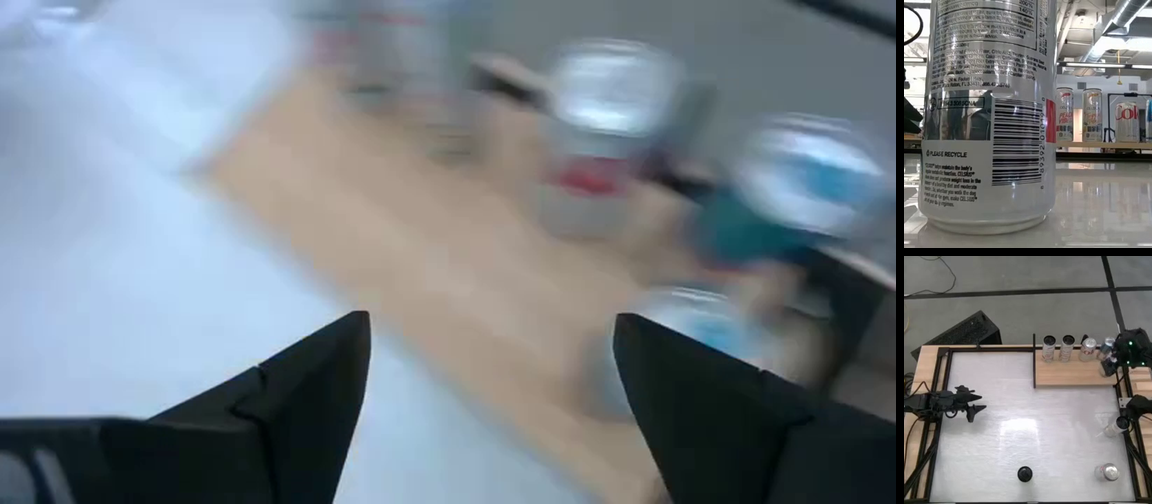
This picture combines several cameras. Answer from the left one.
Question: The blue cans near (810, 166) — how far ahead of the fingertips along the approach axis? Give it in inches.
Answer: 3.4 in

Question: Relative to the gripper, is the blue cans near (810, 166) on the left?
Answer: No

